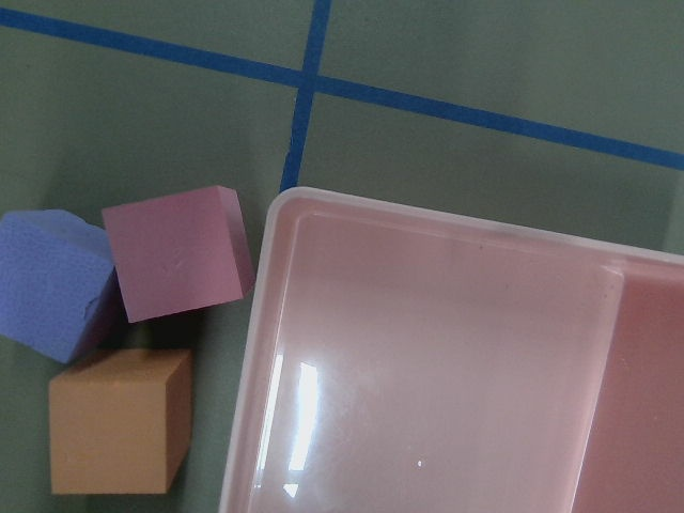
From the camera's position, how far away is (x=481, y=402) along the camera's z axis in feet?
1.086

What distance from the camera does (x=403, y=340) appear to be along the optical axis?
0.323 meters

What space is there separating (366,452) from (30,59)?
32.2 centimetres

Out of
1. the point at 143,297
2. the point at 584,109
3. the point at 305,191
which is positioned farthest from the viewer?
the point at 584,109

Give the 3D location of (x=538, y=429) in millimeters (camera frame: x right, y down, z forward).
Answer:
(133, 119, 336)

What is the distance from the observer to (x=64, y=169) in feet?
0.981

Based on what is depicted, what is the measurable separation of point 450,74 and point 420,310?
15.1 centimetres

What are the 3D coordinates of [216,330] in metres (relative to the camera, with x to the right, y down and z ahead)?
(-0.081, 0.049, 0.315)

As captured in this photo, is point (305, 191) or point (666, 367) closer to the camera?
point (305, 191)

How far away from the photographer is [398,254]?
0.317 meters

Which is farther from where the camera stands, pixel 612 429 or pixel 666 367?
pixel 612 429

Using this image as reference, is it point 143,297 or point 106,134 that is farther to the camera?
point 106,134

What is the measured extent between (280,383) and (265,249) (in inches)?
5.61

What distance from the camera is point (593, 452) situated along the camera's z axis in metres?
0.334

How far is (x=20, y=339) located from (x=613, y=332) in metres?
0.356

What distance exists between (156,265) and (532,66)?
256 mm

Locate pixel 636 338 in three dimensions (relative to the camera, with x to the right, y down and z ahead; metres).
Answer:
(0.189, 0.054, 0.316)

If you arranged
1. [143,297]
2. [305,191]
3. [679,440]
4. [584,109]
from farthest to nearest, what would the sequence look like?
[584,109], [679,440], [143,297], [305,191]

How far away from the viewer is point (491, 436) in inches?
13.14

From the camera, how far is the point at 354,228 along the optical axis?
1.028 ft

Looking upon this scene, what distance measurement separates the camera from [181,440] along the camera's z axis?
296 mm

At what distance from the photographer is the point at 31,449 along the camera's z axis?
0.315m

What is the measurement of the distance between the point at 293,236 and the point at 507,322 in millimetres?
152
